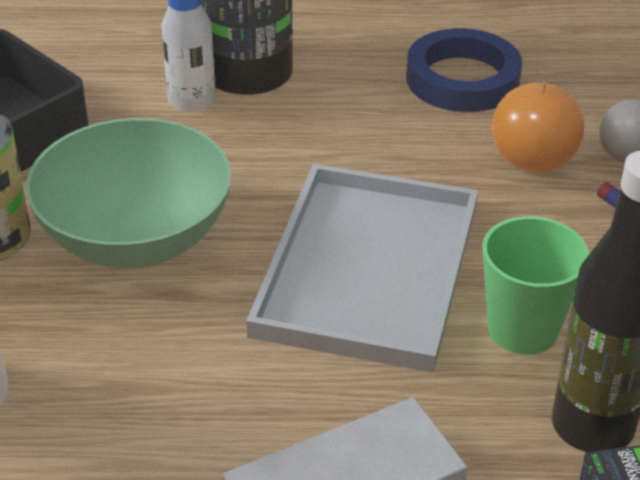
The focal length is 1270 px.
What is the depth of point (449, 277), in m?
0.994
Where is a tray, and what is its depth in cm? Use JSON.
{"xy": [366, 268], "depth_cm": 102.3}
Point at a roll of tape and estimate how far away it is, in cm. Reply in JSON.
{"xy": [461, 90], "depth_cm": 117.7}
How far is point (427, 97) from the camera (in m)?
1.198
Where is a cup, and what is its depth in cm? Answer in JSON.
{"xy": [531, 260], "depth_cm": 96.9}
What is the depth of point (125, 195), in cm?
108.6
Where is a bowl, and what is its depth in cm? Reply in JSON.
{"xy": [129, 191], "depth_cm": 108.7}
